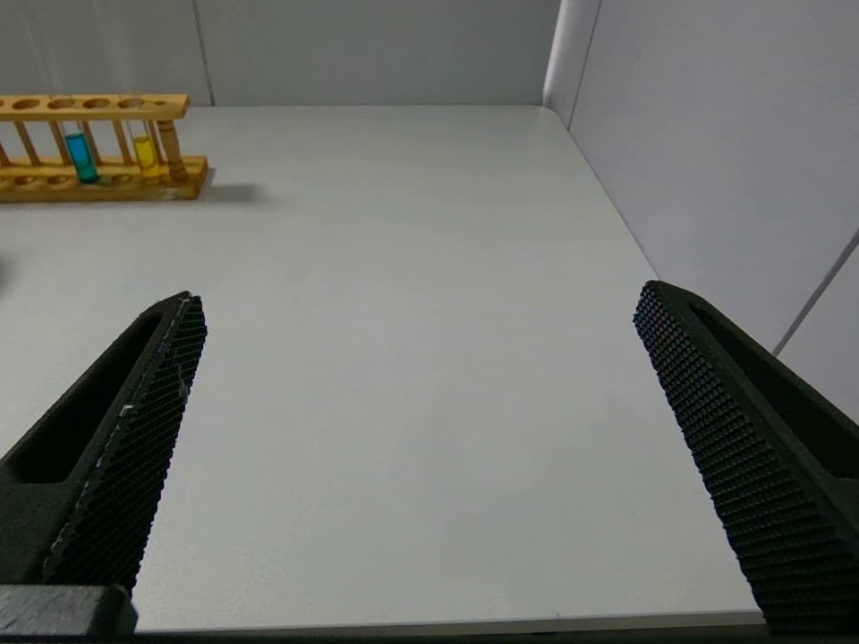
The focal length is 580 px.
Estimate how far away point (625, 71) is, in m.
0.520
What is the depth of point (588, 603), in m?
0.271
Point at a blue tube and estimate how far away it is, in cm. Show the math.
Pixel: (74, 139)
Endpoints: (72, 133), (91, 183)
Span in pixels = sqrt((91 - 72)**2 + (183 - 133)**2) = 53 px
True span ~ 4.5 cm
Distance from the camera = focal length * true span / span in pixels = 580 * 4.5 / 53 = 49.2 cm
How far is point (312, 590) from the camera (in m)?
0.275
